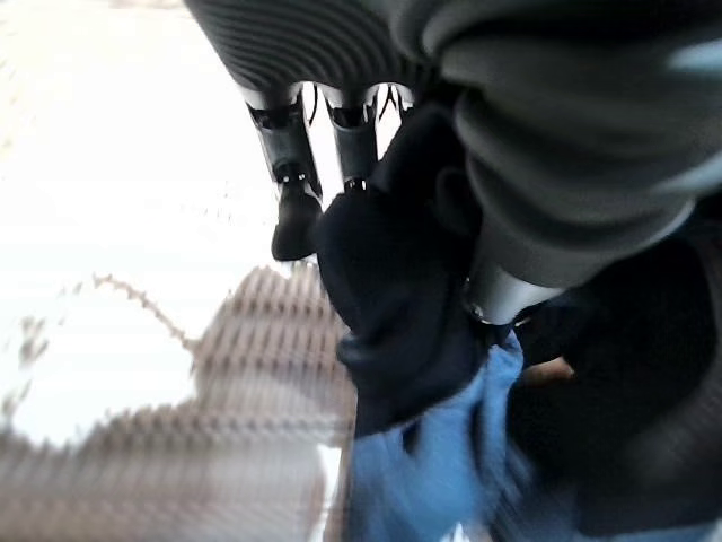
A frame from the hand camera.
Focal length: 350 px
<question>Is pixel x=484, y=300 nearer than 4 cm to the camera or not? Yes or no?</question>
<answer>No.</answer>
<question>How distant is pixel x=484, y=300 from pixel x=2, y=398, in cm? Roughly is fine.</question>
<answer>Approximately 17 cm.</answer>
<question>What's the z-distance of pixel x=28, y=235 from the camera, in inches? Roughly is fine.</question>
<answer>Approximately 6 in.</answer>
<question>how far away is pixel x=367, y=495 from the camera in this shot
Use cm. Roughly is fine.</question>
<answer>Approximately 12 cm.</answer>
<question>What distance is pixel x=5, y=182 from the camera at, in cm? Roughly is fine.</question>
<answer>Approximately 17 cm.</answer>
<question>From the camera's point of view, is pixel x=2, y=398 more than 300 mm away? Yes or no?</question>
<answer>No.</answer>
